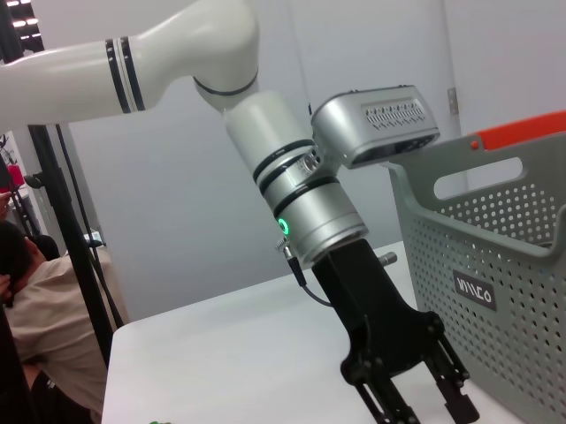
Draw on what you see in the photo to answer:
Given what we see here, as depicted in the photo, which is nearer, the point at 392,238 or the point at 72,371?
the point at 392,238

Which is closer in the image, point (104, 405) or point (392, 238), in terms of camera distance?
point (104, 405)

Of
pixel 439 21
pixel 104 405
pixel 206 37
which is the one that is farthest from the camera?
pixel 439 21

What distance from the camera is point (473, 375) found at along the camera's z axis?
48.3 centimetres

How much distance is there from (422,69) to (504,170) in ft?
0.73

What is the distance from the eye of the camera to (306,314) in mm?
708

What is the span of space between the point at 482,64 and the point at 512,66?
67 millimetres

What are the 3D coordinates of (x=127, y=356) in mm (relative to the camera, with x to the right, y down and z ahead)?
(-209, 185, 704)

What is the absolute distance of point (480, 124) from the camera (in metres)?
0.87

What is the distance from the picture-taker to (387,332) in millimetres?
383

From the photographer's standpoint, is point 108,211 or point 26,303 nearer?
point 108,211

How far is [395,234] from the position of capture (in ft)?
3.29

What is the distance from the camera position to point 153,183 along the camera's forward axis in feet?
3.06

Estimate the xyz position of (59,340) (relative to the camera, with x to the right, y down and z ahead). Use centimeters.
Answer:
(-56.6, 31.3, 134.3)

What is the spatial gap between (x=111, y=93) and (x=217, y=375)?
0.34 metres

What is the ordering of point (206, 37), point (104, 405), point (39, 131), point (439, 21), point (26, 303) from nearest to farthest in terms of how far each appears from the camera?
point (206, 37), point (104, 405), point (439, 21), point (39, 131), point (26, 303)

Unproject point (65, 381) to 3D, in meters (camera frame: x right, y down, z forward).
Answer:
(-0.567, 0.425, 1.377)

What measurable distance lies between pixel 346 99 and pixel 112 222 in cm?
65.0

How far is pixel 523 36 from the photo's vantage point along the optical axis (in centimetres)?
73.3

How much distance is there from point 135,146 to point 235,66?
1.717 ft

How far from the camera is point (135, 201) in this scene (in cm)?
93.6

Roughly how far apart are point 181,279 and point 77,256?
314 mm

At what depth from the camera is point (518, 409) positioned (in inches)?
16.79
